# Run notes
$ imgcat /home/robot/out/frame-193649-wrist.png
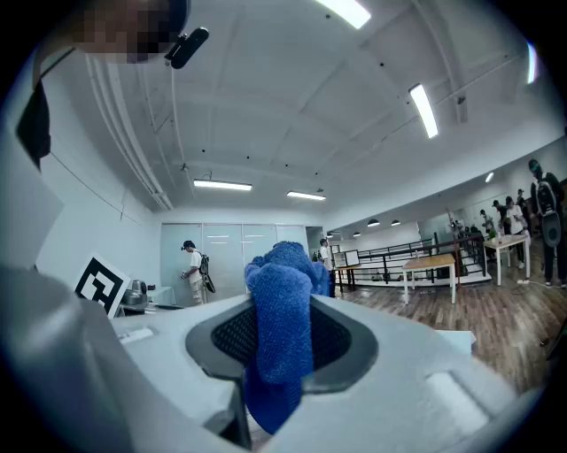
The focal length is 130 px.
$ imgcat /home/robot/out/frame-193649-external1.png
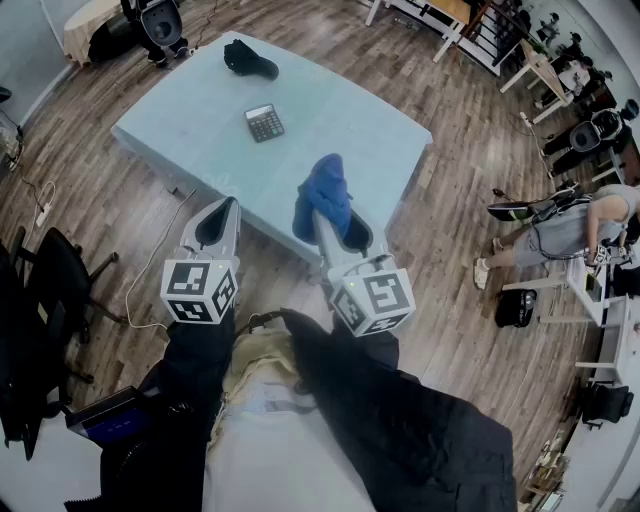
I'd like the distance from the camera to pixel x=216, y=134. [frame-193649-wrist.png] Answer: ~2.17 metres.
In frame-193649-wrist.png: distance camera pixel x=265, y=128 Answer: ~2.29 metres.
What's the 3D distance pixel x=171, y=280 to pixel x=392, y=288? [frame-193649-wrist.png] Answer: ~5.56 metres.
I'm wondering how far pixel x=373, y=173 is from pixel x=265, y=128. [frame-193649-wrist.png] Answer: ~3.23 metres.
